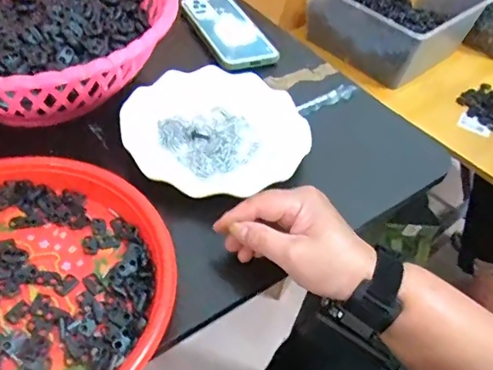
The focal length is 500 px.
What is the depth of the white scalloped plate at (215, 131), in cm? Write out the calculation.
Endpoints: (119, 131), (312, 132)
Real size: about 20.0 cm
Apparent size = sqrt((312 - 119)^2 + (132 - 131)^2) = 193 px
Depth = focal length * real size / apparent size = 500 * 20.0 / 193 = 51.8 cm
